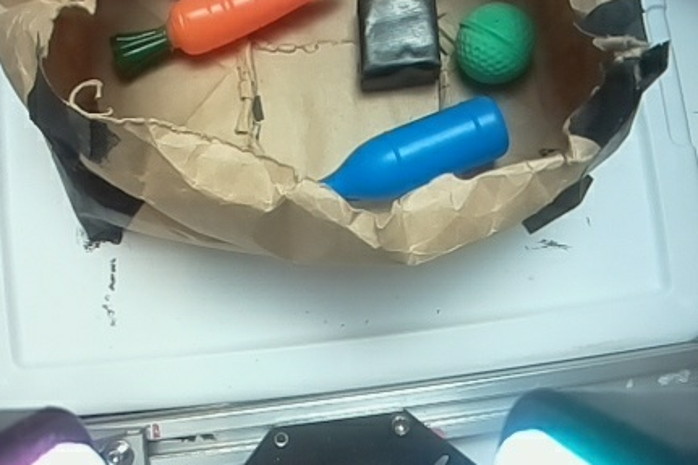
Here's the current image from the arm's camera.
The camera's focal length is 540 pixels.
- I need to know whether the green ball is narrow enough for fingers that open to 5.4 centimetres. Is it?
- yes
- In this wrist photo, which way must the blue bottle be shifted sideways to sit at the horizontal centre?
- left
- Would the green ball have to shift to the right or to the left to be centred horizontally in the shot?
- left
